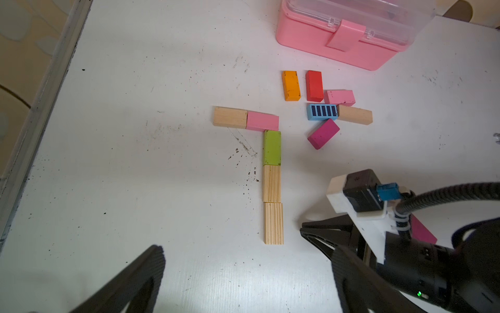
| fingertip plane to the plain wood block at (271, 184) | 179 mm. |
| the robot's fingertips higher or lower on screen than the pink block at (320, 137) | Lower. |
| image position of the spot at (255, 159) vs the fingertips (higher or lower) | Higher. |
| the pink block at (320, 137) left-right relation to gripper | Right. |
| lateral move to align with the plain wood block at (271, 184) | 38 mm right. |
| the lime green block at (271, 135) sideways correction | 40 mm right. |
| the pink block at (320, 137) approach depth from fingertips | 244 mm. |
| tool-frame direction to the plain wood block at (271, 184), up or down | Down. |
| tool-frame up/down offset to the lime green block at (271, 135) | 23 mm down. |
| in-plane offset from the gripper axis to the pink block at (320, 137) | 134 mm right, 31 mm down. |
